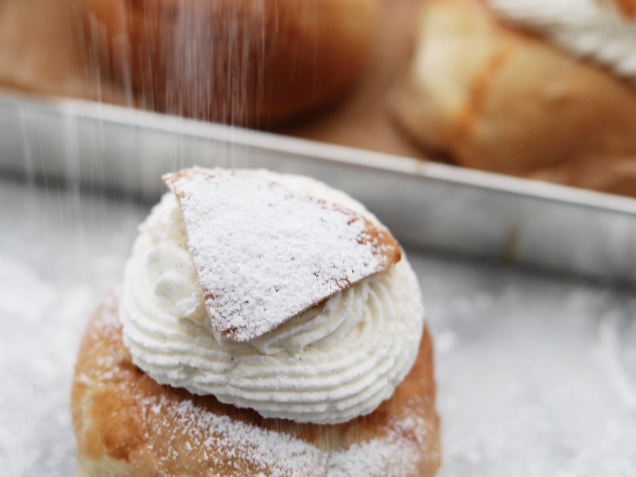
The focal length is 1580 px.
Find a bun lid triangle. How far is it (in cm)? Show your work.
Pixel: (271, 248)
Endpoints: (187, 229), (386, 269)
Span in pixels = √((386 − 187)² + (269 − 229)²) = 203 px
Physical span ≈ 4.5 cm
Depth = focal length × physical span ÷ span in pixels = 1580 × 4.5 ÷ 203 = 35.0 cm
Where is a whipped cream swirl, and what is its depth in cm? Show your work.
Pixel: (280, 359)
Endpoints: (121, 300), (413, 361)
Span in pixels = √((413 − 121)² + (361 − 300)²) = 298 px
Physical span ≈ 6.7 cm
Depth = focal length × physical span ÷ span in pixels = 1580 × 6.7 ÷ 298 = 35.5 cm
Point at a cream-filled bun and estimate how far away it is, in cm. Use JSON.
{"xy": [257, 397], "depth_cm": 35.1}
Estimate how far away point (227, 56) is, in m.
0.49
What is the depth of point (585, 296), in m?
0.46
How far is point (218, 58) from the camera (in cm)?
48.6
